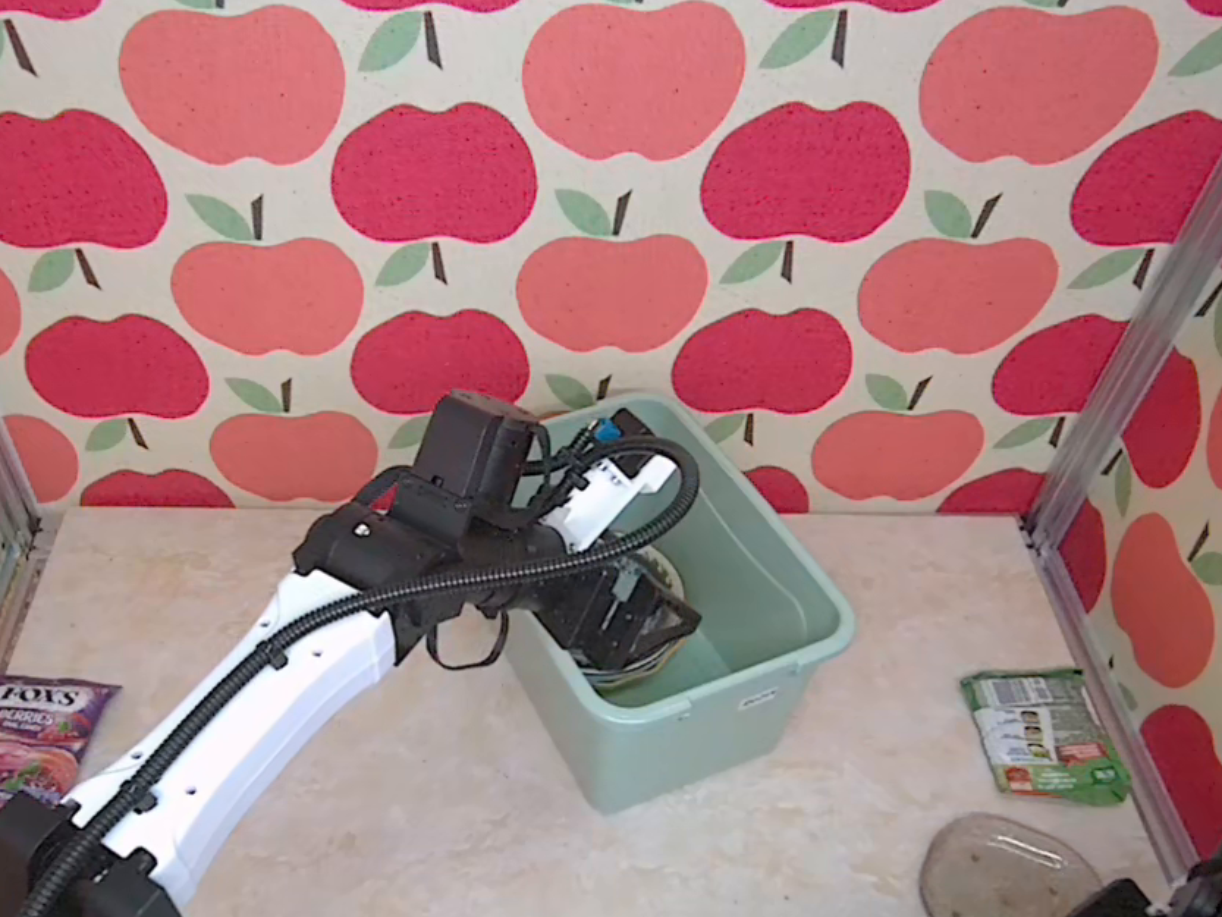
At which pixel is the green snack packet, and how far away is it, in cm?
(1076, 757), 102.1 cm
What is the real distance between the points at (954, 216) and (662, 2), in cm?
34.6
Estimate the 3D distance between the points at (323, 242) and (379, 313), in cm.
9.0
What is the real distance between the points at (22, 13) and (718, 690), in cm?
77.8
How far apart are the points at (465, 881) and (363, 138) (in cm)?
66.2
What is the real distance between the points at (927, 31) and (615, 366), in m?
0.40
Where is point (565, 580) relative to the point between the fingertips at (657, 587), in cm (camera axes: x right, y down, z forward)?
-7.3, -0.2, -8.1
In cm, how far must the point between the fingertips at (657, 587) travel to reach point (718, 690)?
13.4
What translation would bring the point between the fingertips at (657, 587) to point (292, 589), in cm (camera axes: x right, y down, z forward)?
-22.7, 0.7, -20.4
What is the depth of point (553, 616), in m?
0.71
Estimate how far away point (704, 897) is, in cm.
94.5
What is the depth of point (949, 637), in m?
1.13
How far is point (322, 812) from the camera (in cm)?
99.9
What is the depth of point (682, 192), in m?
0.99
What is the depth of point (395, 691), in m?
1.09
